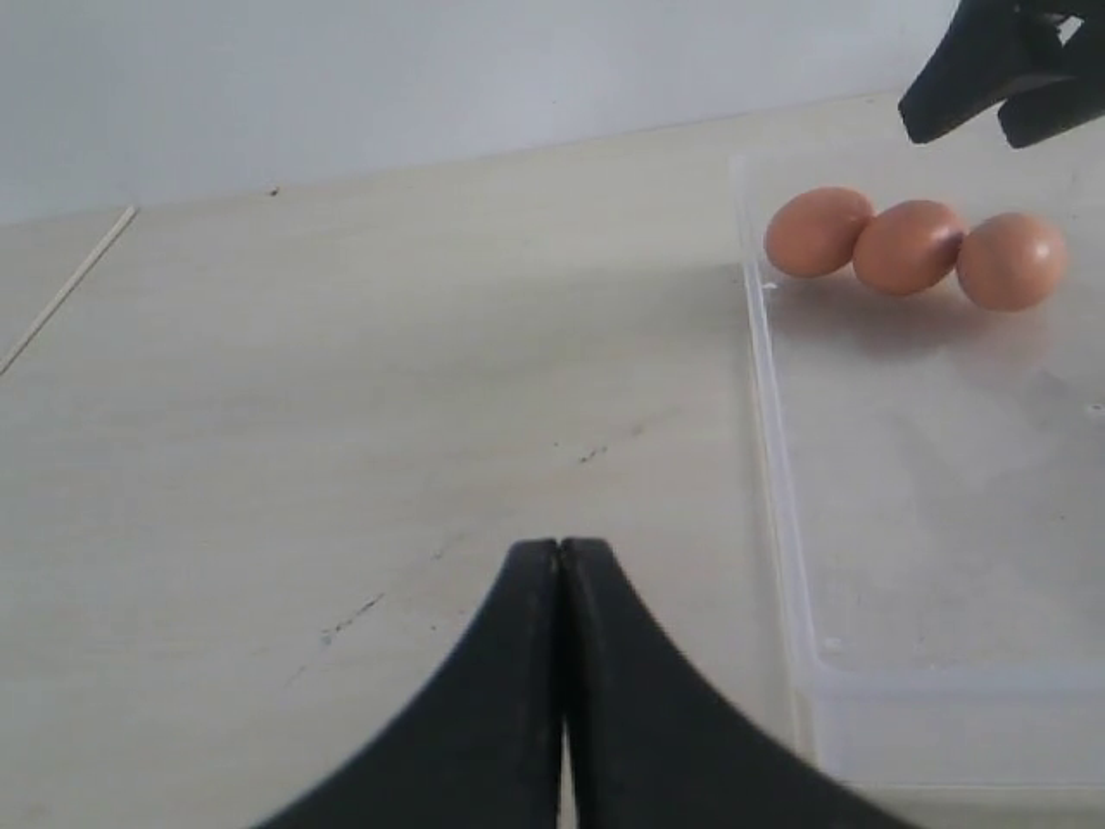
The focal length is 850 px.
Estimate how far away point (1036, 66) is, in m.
0.298
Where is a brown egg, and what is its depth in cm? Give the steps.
Location: (815, 228)
Opposite edges: (793, 275), (837, 187)
Apparent size = √((837 - 793)² + (275 - 187)²) = 98 px
Physical size ≈ 4.7 cm
Depth = focal length · physical size / apparent size = 850 · 4.7 / 98 = 40.8 cm
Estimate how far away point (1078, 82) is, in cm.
30.7
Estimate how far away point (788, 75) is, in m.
0.630
